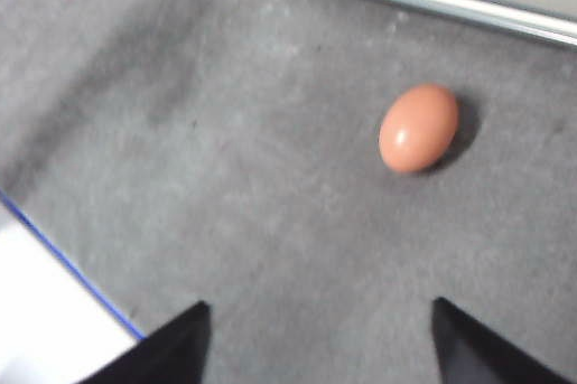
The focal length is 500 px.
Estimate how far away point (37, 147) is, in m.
0.502
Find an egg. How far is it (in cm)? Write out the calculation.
Position in the image: (419, 125)
Endpoints: (396, 171), (439, 86)
Apparent span = sqrt((439 - 396)**2 + (171 - 86)**2) = 95 px
True span ~ 5.8 cm
Depth = focal length * true span / apparent span = 500 * 5.8 / 95 = 30.5 cm
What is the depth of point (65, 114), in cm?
50.3
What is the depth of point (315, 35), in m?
0.409
